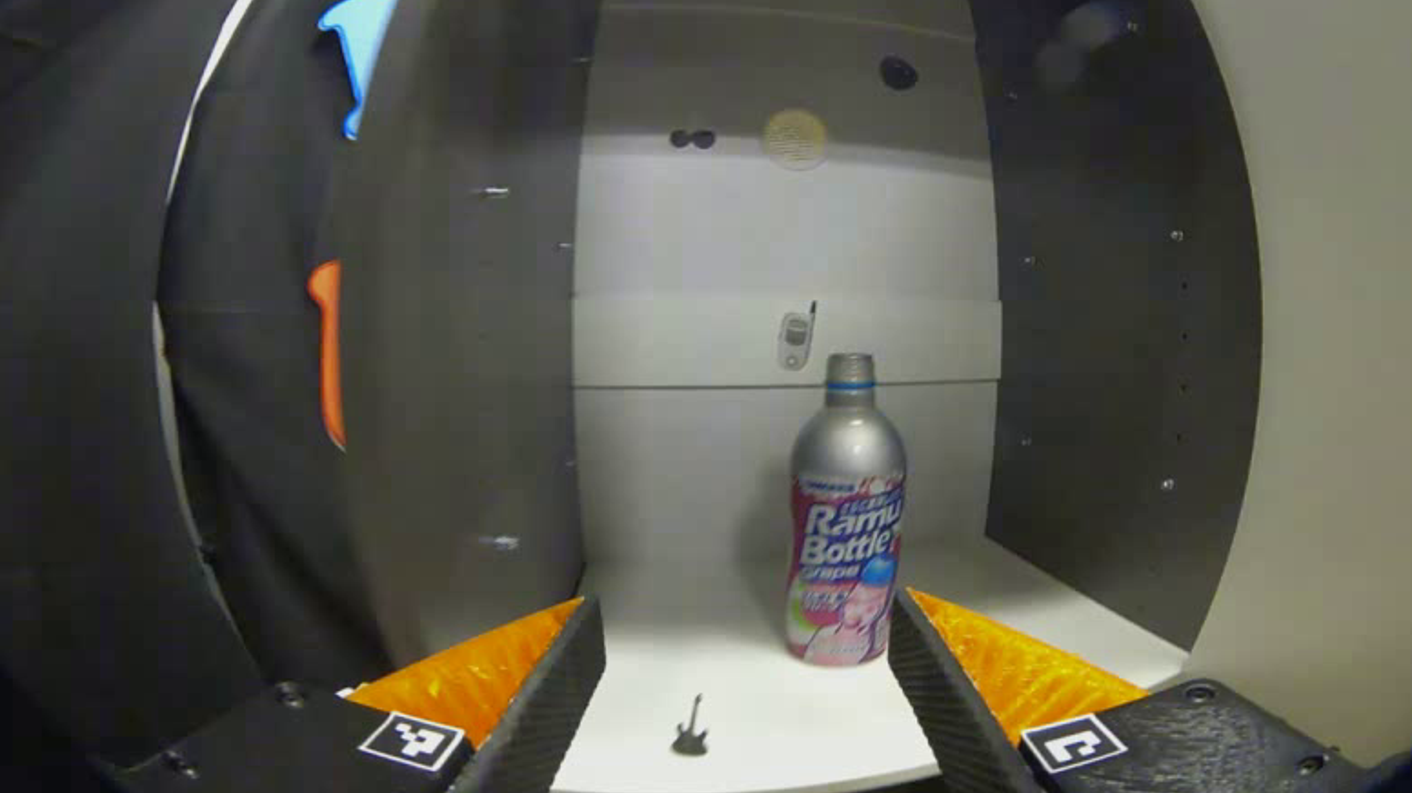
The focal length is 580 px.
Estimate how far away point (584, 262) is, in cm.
39.1
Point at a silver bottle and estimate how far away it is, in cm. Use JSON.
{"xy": [848, 524], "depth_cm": 25.7}
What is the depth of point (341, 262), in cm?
11.7
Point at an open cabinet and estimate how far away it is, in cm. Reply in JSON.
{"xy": [770, 715], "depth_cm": 22.0}
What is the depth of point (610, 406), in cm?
39.1
